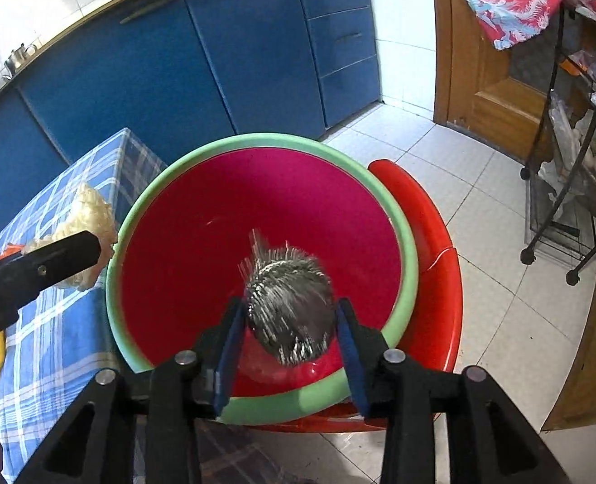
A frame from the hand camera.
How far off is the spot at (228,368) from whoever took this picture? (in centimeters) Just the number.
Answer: 8
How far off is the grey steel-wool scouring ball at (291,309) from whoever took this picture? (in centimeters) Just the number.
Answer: 11
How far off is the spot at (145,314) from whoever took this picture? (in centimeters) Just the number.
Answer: 20
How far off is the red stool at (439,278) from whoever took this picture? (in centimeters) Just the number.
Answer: 20
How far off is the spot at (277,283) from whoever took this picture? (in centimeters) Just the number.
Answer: 11
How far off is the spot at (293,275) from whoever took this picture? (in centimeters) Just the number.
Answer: 11
